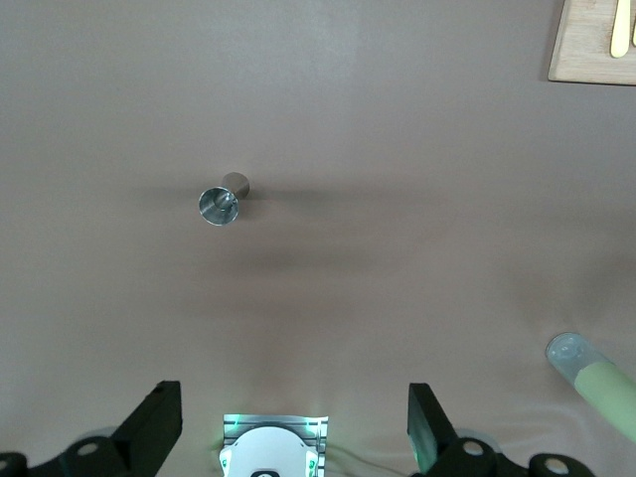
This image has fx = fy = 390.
3D dist pixel column 601, row 320 to pixel column 323, row 325: 0.496 m
depth at pixel column 384, row 443: 0.759 m
nearer the camera, pixel column 328, row 193 or pixel column 181, row 385: pixel column 328, row 193
depth of pixel column 323, row 325: 0.657 m
distance from pixel column 384, row 443 to pixel column 149, row 114: 0.717 m
